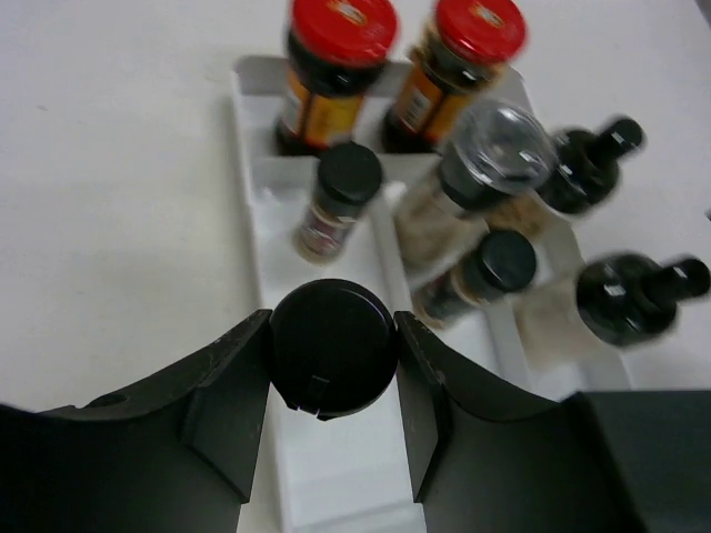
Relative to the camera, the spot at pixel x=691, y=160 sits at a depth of 49.1 centimetres.
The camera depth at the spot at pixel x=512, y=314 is 33.0 centimetres.
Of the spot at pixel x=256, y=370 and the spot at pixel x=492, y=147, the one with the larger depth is the spot at pixel x=492, y=147.
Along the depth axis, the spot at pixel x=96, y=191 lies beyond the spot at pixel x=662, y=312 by 6.9 centimetres.
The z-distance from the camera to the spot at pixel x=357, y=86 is 26.3 centimetres.
